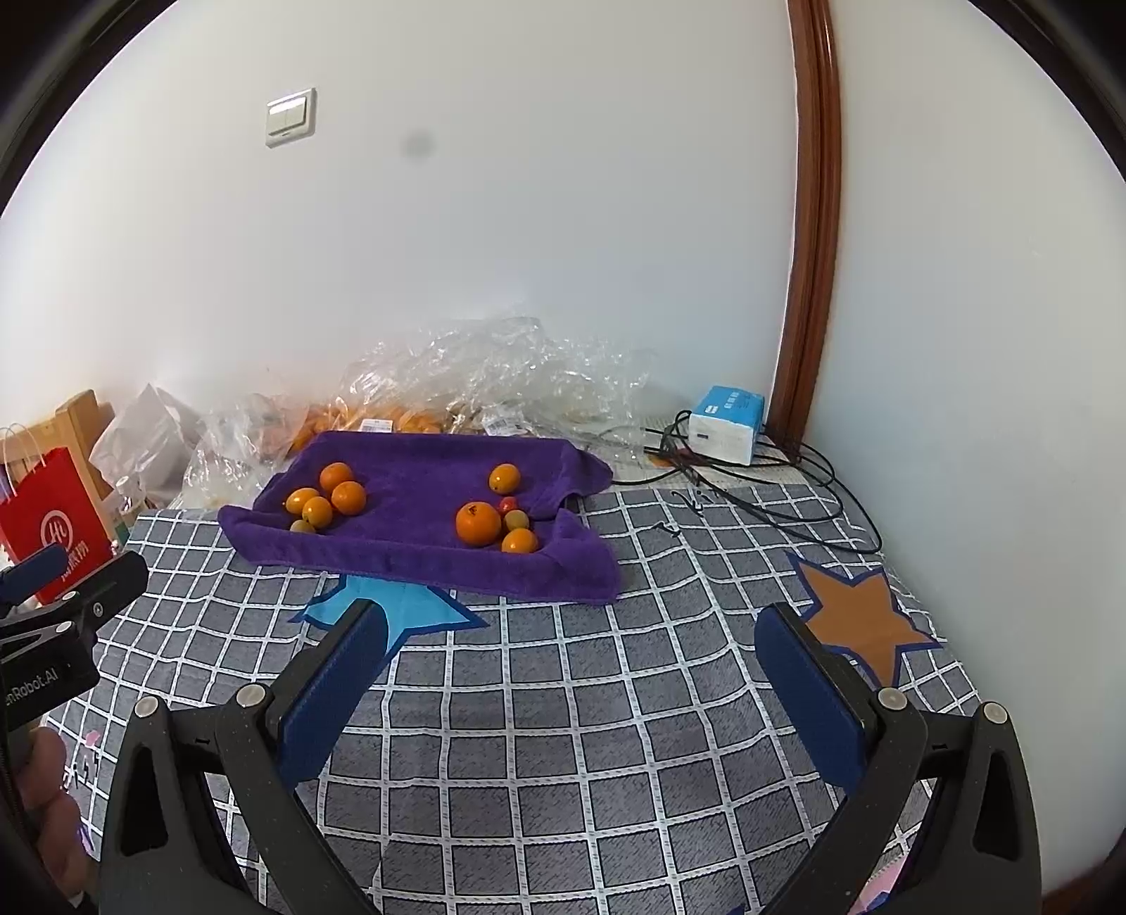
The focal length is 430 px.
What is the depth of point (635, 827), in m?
0.192
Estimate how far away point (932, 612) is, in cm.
35.4
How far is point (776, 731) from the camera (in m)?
0.233
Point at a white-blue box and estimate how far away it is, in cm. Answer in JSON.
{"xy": [725, 427], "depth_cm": 53.3}
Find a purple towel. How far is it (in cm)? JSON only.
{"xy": [416, 481], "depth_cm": 48.4}
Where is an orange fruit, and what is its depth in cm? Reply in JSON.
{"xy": [478, 522], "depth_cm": 38.5}
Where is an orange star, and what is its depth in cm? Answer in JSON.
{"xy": [854, 617], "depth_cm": 31.9}
